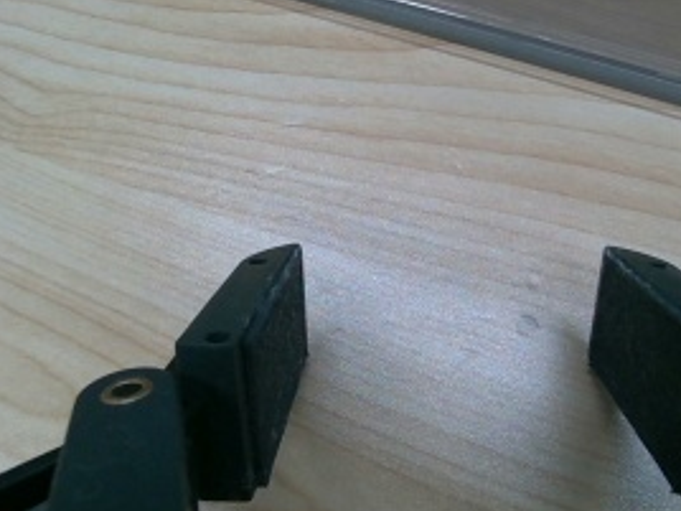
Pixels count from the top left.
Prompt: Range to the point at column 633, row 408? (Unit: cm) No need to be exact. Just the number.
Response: 7

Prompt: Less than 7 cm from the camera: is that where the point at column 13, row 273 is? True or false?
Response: False.

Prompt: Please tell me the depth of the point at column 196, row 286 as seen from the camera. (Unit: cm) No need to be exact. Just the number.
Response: 12

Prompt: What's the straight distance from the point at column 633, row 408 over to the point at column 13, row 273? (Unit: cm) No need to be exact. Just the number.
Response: 12

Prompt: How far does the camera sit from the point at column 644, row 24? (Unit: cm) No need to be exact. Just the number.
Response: 14

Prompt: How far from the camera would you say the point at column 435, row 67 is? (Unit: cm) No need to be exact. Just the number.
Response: 14

